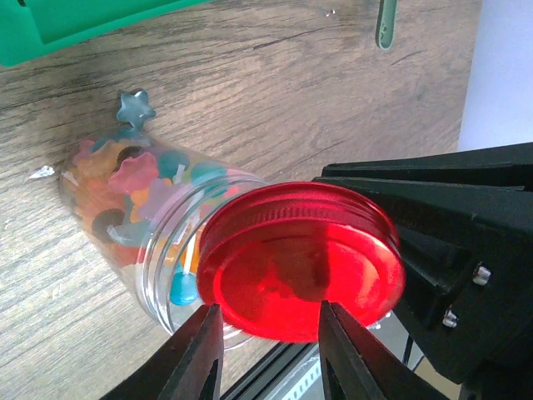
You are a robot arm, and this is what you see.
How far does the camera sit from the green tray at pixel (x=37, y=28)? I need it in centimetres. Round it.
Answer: 11 cm
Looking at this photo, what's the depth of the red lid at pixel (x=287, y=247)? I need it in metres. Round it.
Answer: 0.09 m
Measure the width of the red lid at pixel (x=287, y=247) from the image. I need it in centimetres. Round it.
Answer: 6 cm
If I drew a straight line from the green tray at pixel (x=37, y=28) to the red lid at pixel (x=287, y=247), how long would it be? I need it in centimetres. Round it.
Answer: 12 cm
